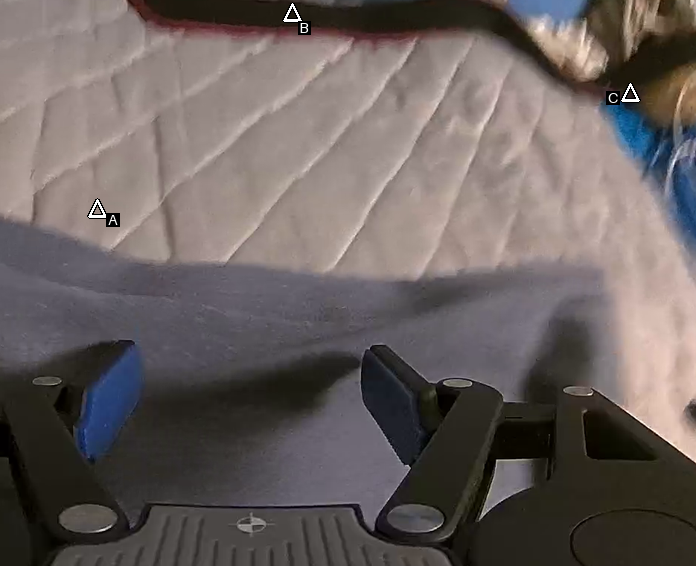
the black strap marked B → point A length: 25.6 cm
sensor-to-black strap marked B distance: 39.8 cm
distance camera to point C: 58.6 cm
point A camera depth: 22.9 cm
